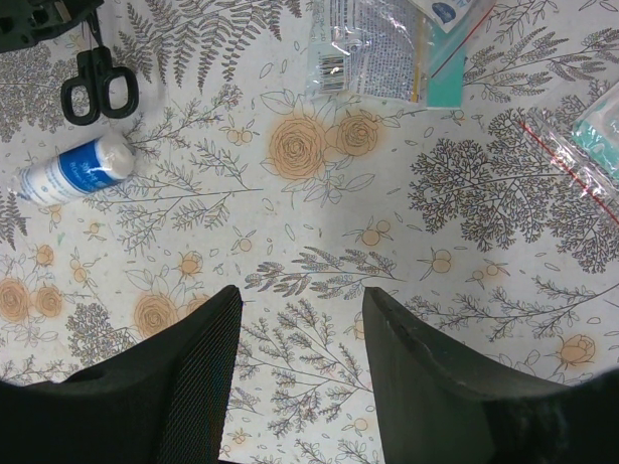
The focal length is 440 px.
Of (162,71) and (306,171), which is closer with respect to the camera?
(306,171)

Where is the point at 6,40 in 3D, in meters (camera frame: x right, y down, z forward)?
(-0.152, -0.096, 0.216)

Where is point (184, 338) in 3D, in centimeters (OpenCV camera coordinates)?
(-2.7, 2.3, 9.5)

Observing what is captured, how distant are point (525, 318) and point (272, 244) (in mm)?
169

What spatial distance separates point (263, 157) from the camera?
302 millimetres

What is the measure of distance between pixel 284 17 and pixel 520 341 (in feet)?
0.84

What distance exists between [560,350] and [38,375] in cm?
40.9

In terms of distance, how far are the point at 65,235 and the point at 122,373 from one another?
0.33 metres

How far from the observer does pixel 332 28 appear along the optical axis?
0.880 ft

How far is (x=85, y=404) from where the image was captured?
0.05m

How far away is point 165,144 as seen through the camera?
0.32 meters

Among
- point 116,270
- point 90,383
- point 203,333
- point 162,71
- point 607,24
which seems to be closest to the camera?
point 90,383

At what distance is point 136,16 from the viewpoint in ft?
1.05

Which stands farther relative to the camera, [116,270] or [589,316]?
[116,270]

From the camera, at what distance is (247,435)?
32.2 centimetres

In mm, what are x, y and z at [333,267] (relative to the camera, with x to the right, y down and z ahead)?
(16, 24, 295)

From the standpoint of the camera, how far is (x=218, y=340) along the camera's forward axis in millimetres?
113

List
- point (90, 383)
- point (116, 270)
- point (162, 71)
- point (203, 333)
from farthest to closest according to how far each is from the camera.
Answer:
point (116, 270) > point (162, 71) > point (203, 333) > point (90, 383)

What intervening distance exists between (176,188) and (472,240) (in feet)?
0.69

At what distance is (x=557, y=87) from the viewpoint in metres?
0.25

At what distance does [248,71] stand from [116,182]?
12.4 centimetres

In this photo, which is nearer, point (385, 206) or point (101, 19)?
point (385, 206)

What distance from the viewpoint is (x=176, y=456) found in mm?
77
